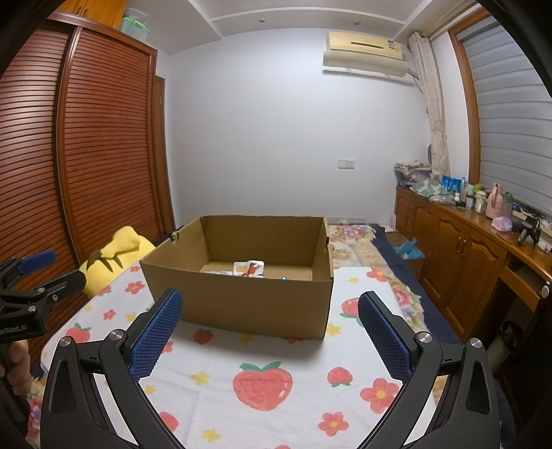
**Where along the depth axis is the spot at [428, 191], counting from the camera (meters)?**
about 1.398 m

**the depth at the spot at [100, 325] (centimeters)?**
about 29.5 cm

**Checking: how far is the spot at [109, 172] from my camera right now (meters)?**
about 0.839 m

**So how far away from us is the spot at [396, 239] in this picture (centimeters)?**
about 179.4 cm

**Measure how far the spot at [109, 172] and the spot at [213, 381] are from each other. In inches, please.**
about 43.0 in

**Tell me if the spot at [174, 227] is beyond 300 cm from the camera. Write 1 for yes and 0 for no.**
0

